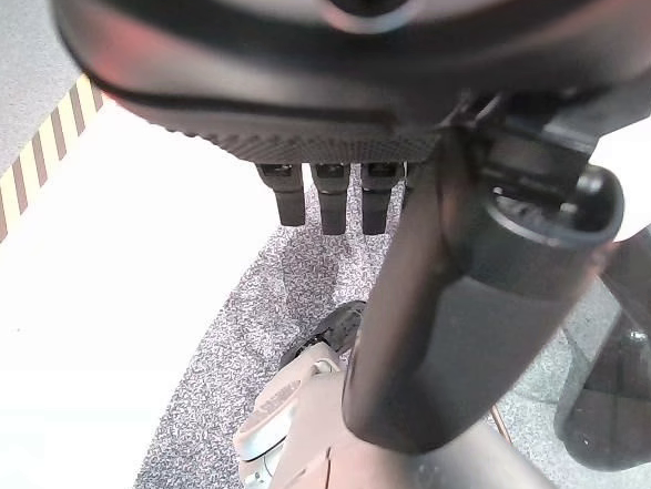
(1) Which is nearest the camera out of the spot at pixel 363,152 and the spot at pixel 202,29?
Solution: spot at pixel 202,29
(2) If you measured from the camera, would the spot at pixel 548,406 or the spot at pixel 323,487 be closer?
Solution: spot at pixel 323,487
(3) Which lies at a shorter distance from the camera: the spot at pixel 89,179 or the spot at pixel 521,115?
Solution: spot at pixel 521,115
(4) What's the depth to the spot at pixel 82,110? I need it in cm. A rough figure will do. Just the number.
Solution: 64
